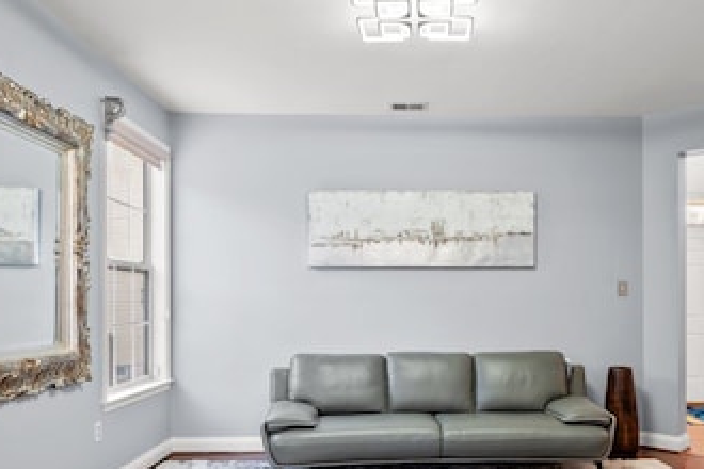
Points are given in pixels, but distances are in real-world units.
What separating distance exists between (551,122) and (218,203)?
8.75 ft

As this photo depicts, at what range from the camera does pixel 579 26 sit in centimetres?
305

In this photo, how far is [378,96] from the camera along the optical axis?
417 centimetres

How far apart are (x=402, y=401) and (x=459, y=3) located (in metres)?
2.53

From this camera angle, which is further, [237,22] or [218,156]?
[218,156]

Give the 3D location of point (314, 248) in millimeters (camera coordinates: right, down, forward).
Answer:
(-263, 128, 4508)

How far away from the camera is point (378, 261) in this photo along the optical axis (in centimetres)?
447

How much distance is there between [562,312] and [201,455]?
2960 millimetres

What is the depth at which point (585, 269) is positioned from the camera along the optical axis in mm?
4383

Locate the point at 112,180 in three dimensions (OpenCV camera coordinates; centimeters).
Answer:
(-152, -32, 398)

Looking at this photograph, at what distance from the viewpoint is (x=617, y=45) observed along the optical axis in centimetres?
325

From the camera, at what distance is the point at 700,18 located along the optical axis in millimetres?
2885

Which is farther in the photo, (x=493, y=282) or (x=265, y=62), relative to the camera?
(x=493, y=282)

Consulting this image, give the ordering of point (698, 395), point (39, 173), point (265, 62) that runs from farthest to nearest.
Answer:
point (698, 395)
point (265, 62)
point (39, 173)

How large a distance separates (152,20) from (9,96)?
2.66ft

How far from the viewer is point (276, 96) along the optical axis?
14.0ft

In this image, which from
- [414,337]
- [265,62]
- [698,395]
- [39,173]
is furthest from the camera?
[698,395]

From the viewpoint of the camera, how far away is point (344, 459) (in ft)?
11.1

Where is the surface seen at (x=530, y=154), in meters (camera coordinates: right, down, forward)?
(1.43, -0.62, 4.52)

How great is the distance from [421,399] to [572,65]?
7.85ft

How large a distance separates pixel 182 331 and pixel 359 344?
1353 mm

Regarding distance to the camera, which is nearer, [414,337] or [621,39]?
[621,39]

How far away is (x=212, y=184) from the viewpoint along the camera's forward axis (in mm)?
4623
